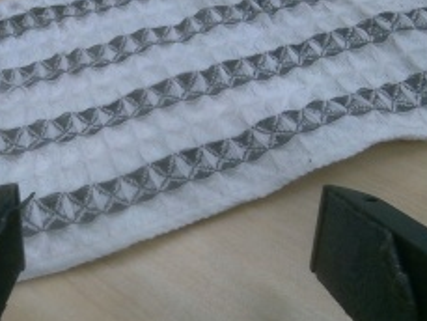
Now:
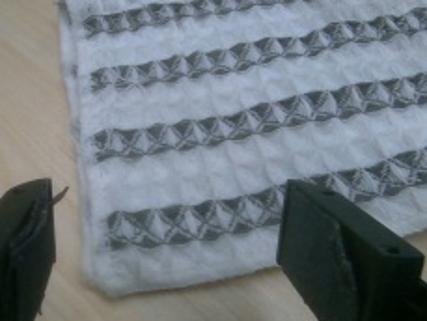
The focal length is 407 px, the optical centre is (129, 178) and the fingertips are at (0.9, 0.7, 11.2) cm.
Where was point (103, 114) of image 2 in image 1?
out of view
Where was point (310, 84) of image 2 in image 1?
[181, 67]
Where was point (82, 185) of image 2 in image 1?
out of view
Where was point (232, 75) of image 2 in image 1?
[111, 67]
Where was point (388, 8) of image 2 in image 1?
out of view
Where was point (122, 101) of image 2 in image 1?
[5, 103]
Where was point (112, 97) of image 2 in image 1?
out of view
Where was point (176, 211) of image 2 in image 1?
[55, 199]
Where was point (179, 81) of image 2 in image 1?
[61, 77]
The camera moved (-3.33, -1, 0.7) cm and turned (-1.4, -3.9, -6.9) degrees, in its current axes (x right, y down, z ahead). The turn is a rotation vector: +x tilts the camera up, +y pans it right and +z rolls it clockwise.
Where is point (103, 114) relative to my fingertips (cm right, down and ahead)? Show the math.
In image 1: out of view, so can't triangulate
Depth by eye ≈ 16.7 cm
Right of the camera = (x - centre x) × depth / focal length = (103 - 129) × 16.7 / 407 = -1.1 cm
Down from the camera = (y - centre y) × depth / focal length = (114 - 178) × 16.7 / 407 = -2.6 cm
Offset = (right, down, depth) - fingertips = (-1.1, -2.6, 16.7) - (0.9, 0.7, 11.2) = (-2.0, -3.3, 5.5) cm
Between the fingers? no
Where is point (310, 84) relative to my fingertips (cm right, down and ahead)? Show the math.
In image 1: (181, 67)
Lens distortion: small
Corrected for the turn = (181, 67) rotated by (1.4, 3.9, 6.9) degrees = (224, 64)
Parallax in x = 224 - 310 = -86 px
Pixels from centre = 224 - 129 = 95 px
Depth = (focal length × move right - pixels from centre × move ahead) / parallax = (407 × (-3.33) - 95 × 0.7) / (-86) = (-1355.31 - 66.5) / (-86) = -1421.81 / (-86) = 16.5 cm
Right of the camera = (x - centre x) × depth / focal length = (310 - 129) × 16.5 / 407 = 7.3 cm
Down from the camera = (y - centre y) × depth / focal length = (84 - 178) × 16.5 / 407 = -3.8 cm
Offset = (right, down, depth) - fingertips = (7.3, -3.8, 16.5) - (0.9, 0.7, 11.2) = (6.4, -4.5, 5.3) cm
Between the fingers? no
